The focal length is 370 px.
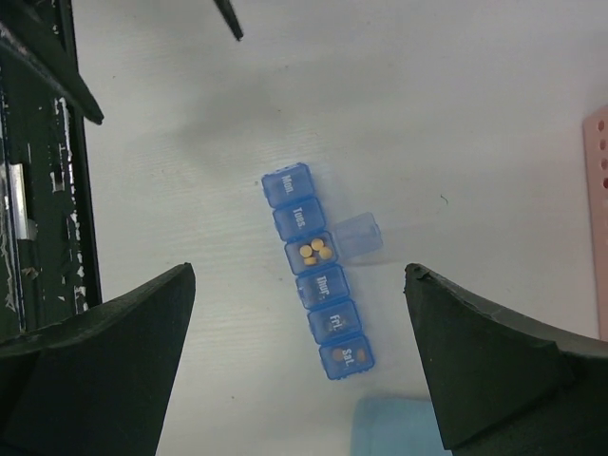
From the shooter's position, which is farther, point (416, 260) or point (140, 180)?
point (140, 180)

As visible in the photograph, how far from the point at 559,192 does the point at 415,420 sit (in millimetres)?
216

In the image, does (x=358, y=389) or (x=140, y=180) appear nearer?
(x=358, y=389)

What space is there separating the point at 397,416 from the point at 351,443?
0.144 feet

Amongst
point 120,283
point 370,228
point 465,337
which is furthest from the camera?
point 120,283

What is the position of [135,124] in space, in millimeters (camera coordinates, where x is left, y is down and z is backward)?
(151, -93, -330)

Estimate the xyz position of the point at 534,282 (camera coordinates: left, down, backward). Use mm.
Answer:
(-186, 43, -297)

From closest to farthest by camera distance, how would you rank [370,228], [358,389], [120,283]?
[370,228]
[358,389]
[120,283]

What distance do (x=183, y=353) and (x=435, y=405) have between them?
250mm

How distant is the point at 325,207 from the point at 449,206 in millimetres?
103

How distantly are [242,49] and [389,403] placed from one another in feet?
1.059

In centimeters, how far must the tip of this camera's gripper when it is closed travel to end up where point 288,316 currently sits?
17.0

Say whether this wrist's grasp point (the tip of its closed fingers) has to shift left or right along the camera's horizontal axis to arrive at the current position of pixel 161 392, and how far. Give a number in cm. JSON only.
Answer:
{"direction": "left", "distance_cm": 4.3}

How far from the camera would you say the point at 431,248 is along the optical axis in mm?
305

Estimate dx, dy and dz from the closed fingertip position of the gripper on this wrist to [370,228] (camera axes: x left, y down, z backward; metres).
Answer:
(-0.050, -0.017, -0.117)

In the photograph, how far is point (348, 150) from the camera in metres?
0.314

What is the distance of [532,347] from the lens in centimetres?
6.9

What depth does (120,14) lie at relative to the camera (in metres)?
0.337

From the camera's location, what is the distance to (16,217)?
329 mm

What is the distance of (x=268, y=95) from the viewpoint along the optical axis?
322mm

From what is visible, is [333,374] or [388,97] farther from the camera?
[388,97]

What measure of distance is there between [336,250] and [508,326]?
0.207m

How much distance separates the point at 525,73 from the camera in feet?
1.007

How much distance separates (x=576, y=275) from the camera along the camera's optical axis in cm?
29.5

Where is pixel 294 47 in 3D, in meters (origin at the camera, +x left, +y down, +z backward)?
(0.009, -0.159, -0.323)

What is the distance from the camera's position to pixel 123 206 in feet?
1.070

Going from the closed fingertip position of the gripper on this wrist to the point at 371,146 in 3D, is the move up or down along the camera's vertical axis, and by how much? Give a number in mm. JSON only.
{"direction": "up", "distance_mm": 86}
